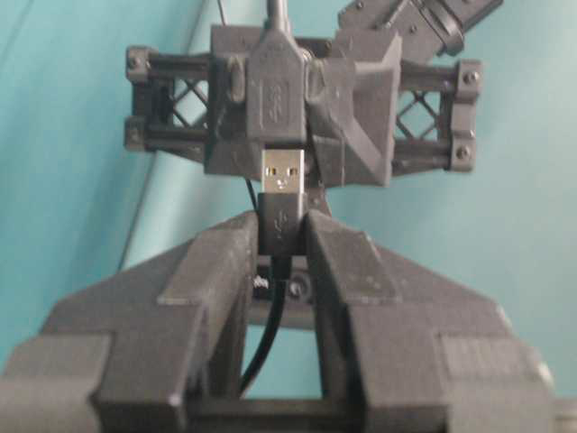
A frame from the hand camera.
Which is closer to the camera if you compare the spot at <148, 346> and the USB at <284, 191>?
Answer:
the spot at <148, 346>
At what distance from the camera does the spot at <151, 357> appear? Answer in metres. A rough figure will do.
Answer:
approx. 0.06 meters
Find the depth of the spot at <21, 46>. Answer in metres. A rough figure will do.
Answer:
approx. 0.34 meters
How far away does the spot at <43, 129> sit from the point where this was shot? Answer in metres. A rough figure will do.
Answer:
approx. 0.39 meters
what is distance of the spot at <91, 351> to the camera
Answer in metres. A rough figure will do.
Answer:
approx. 0.06 meters
